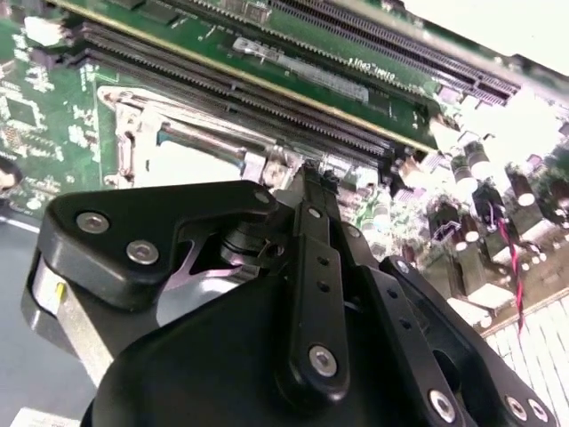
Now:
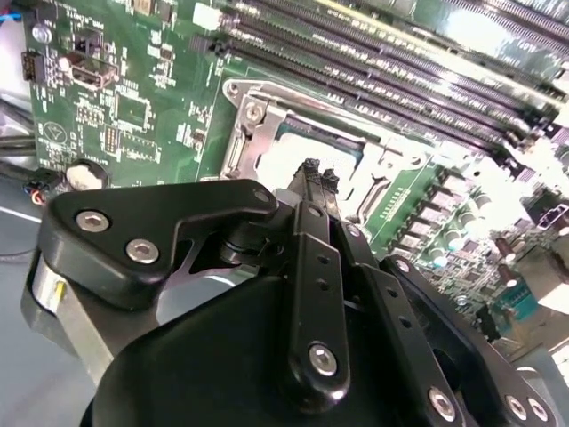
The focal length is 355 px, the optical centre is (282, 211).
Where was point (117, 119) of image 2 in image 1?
[11, 119]
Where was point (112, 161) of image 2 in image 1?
[18, 157]
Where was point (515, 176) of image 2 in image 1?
[391, 197]
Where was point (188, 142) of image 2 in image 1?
[82, 143]
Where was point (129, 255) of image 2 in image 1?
on the gripper
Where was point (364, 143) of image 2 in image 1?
[244, 152]
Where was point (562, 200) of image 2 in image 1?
[460, 215]
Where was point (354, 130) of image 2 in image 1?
[233, 139]
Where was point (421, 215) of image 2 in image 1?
hidden
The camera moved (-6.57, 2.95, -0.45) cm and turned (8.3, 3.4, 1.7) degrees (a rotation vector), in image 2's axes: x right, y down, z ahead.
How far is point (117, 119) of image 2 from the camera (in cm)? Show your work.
Same point in image 1: (11, 119)
Lens distortion: small
Without the rotation = (11, 119) rotated by (-8.3, -3.4, -1.7) degrees = (-18, 178)
Disparity in x = -18 − 117 = -135 px
Pixels from centre = -18 − 282 = -300 px
Depth = (focal length × move right − pixels from centre × move ahead) ÷ disparity = (355 × (-6.57) − (-300) × (-0.45)) ÷ (-135) = (-2332.35 − 135) ÷ (-135) = -2467.35 ÷ (-135) = 18.3 cm
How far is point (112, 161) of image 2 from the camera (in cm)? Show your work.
Same point in image 1: (18, 157)
Lens distortion: small
Without the rotation = (18, 157) rotated by (-8.3, -3.4, -1.7) degrees = (-14, 216)
Disparity in x = -14 − 112 = -126 px
Pixels from centre = -14 − 282 = -296 px
Depth = (focal length × move right − pixels from centre × move ahead) ÷ disparity = (355 × (-6.57) − (-296) × (-0.45)) ÷ (-126) = (-2332.35 − 133.2) ÷ (-126) = -2465.55 ÷ (-126) = 19.6 cm
